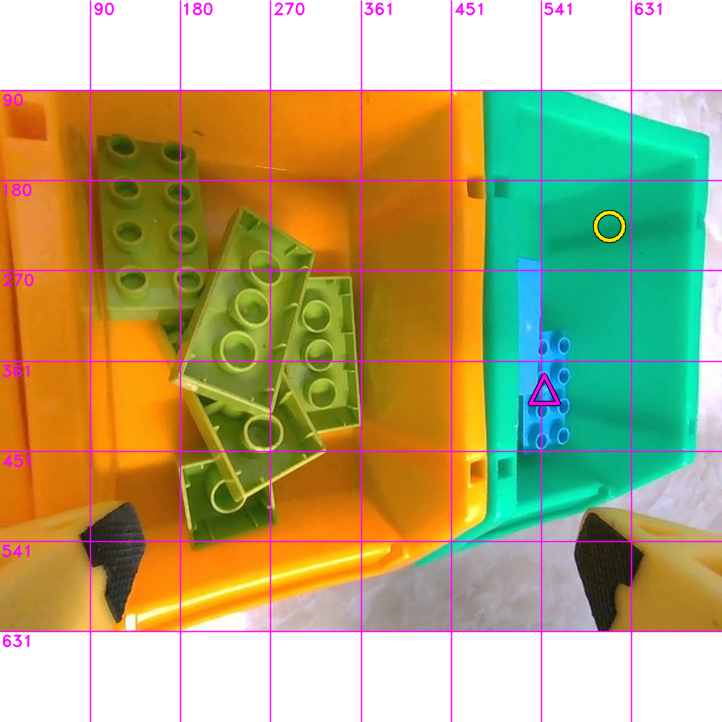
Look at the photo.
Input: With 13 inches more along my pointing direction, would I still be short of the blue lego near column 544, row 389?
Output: No.
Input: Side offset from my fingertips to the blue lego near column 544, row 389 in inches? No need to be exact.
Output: 4 to the right
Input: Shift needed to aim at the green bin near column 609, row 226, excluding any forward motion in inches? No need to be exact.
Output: 5 to the right and 2 up
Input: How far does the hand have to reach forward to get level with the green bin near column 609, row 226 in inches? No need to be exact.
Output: 6
